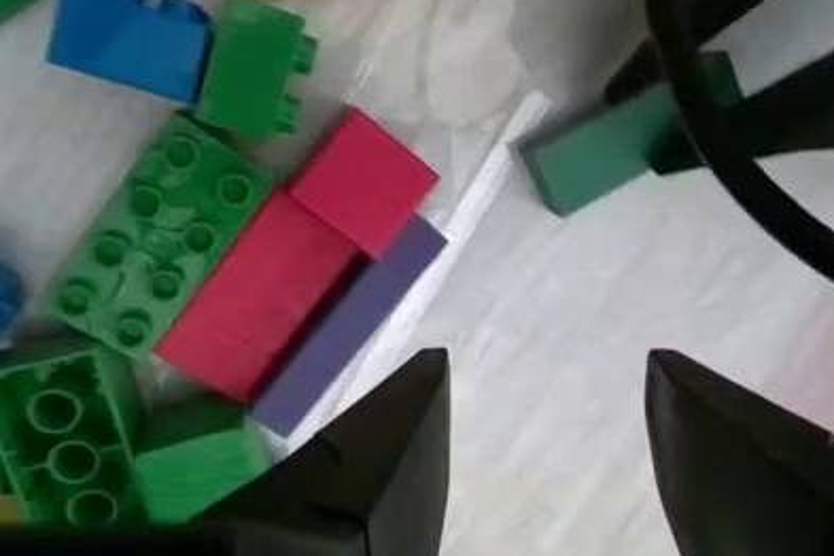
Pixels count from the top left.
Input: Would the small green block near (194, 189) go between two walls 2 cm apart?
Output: No
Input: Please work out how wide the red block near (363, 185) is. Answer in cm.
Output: Roughly 2.9 cm
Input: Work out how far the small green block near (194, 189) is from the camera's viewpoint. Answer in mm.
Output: Roughly 183 mm
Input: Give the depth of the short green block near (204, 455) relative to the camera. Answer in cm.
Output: Roughly 19.1 cm
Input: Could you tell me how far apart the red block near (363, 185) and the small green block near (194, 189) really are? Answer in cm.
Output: Roughly 4.5 cm
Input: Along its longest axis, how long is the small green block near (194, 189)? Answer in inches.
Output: Roughly 2.5 in
